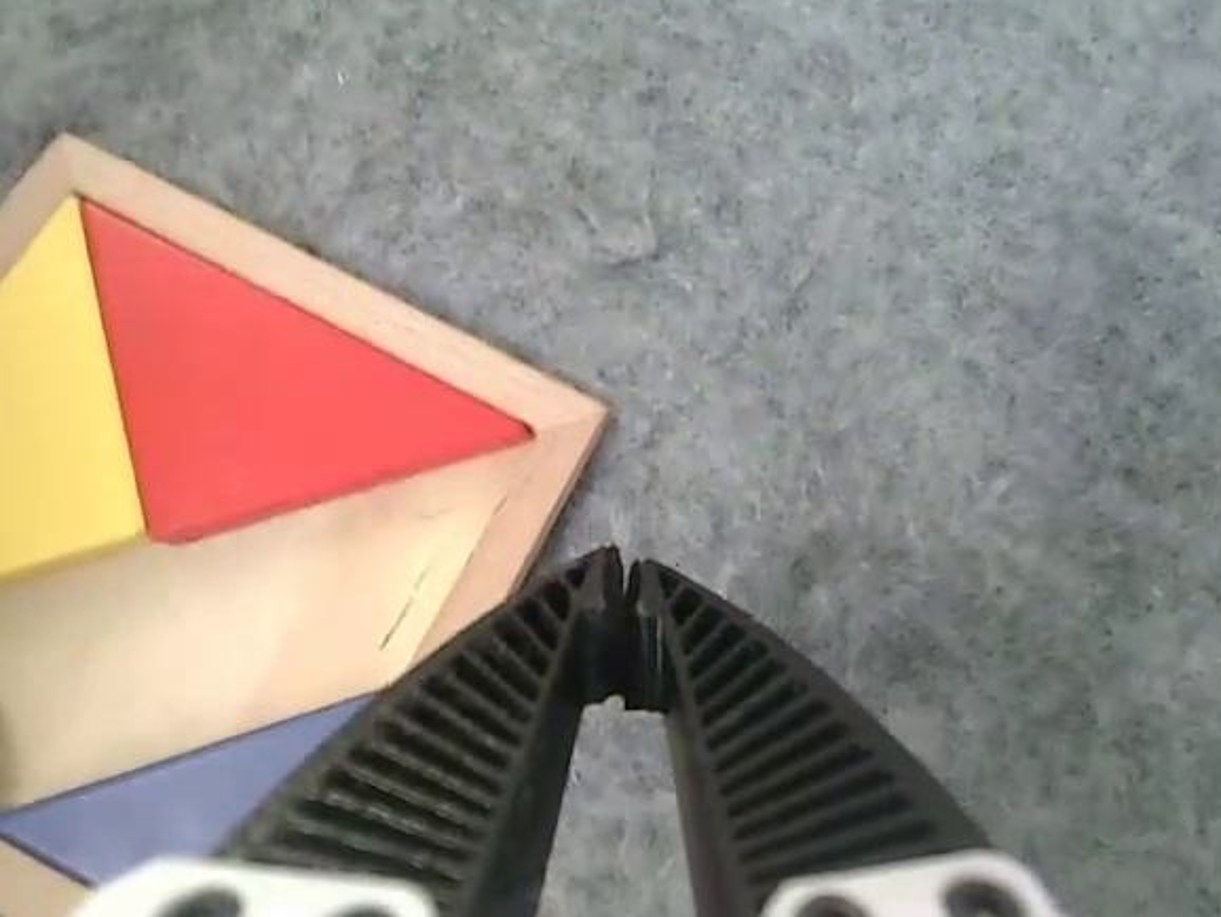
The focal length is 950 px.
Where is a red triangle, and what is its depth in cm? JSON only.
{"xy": [260, 410], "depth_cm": 17.6}
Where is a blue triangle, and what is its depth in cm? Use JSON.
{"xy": [180, 806], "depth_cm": 16.1}
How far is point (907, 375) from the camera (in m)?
0.20
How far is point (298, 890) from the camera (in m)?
0.07
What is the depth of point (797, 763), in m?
0.09
